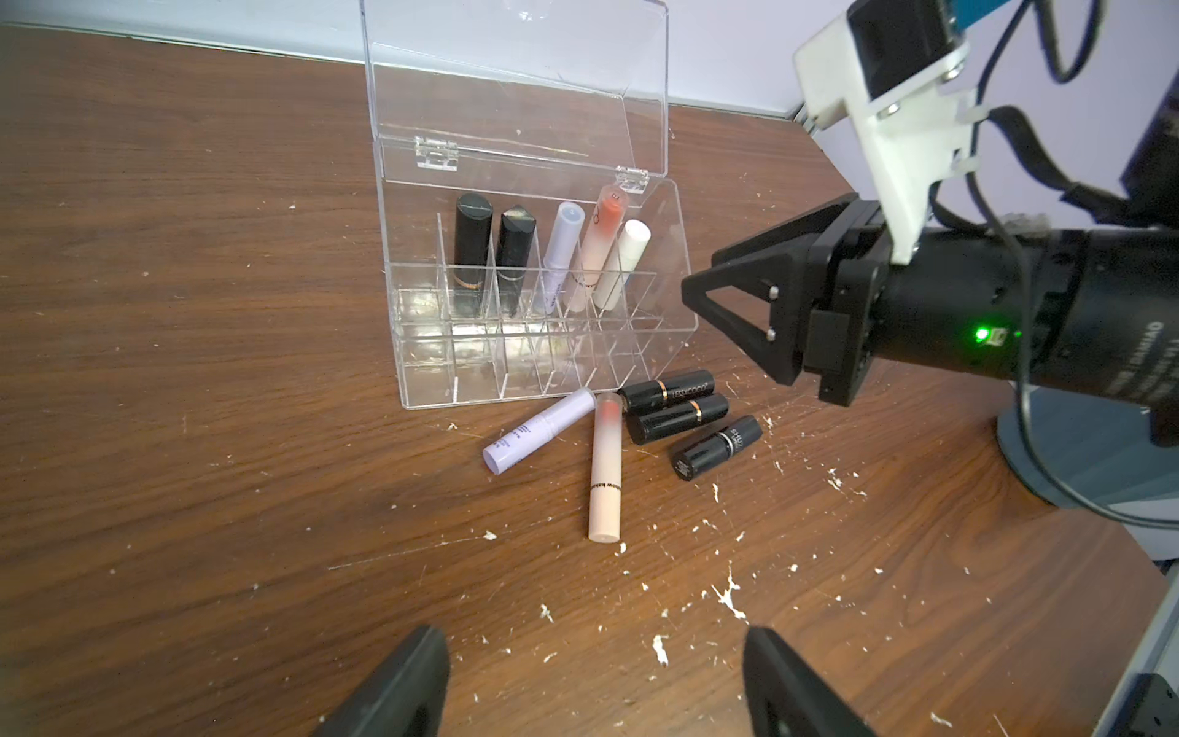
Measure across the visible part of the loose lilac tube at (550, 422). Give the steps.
Actual size ≈ 8.3 cm
Endpoints: (487, 464), (593, 395)
Apparent size = √((593 - 487)² + (464 - 395)²) = 126 px
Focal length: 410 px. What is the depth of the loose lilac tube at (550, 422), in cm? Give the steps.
Depth = focal length × actual size / apparent size = 410 × 8.3 / 126 = 27.0 cm
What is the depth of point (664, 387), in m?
0.301
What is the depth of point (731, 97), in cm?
63.3
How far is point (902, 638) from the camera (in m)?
0.295
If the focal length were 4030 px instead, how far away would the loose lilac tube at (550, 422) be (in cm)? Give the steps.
Depth = focal length × actual size / apparent size = 4030 × 8.3 / 126 = 265.5 cm
